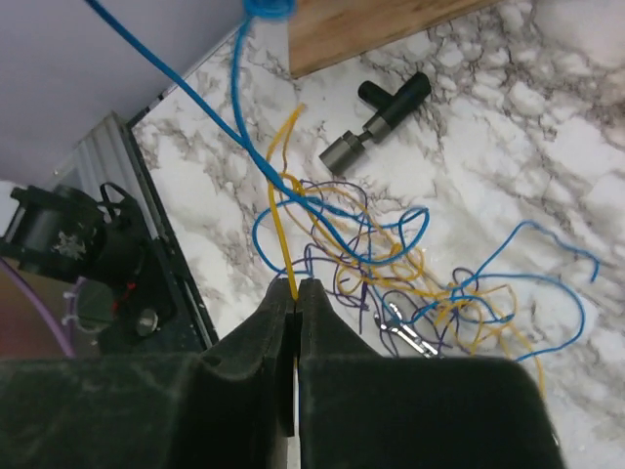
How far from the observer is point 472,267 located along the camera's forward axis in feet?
1.011

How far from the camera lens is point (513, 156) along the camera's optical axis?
325mm

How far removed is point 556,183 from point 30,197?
447 mm

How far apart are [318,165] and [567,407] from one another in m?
0.295

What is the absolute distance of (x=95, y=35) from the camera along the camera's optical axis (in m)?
0.526

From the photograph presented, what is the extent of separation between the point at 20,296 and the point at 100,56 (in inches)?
14.09

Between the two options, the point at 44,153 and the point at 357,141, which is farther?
the point at 44,153

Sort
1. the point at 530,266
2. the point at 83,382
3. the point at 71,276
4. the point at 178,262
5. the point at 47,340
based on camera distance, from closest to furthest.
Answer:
the point at 83,382 → the point at 530,266 → the point at 71,276 → the point at 178,262 → the point at 47,340

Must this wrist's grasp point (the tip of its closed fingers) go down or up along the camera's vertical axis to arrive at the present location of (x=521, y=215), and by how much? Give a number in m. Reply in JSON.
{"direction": "up", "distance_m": 0.037}

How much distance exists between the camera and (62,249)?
0.353 meters

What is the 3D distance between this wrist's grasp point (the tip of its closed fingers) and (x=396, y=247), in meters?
0.207

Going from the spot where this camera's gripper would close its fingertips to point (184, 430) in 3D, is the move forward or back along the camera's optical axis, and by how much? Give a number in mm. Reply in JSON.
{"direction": "back", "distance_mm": 117}

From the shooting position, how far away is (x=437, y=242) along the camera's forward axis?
327 millimetres

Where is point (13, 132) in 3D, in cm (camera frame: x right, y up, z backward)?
(-45.0, 15.5, -56.5)

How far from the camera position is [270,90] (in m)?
0.480

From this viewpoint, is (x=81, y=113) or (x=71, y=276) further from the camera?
(x=81, y=113)

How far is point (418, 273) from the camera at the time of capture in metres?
0.325

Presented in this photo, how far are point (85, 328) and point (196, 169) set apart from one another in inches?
9.43

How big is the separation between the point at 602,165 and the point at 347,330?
306 millimetres

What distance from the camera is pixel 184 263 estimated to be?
0.441 m

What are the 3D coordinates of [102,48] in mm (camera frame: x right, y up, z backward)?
(-304, 268, -540)

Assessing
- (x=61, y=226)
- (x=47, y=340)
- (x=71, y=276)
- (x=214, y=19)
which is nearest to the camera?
(x=61, y=226)

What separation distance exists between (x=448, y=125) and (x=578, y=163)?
11.3 cm

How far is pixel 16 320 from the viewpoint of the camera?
0.509 metres

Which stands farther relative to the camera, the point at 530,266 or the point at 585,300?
the point at 530,266

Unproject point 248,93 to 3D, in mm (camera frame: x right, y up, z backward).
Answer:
(-86, 186, -496)

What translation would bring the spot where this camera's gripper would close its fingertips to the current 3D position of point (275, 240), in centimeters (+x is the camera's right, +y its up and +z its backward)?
(-3.4, 1.5, -24.8)
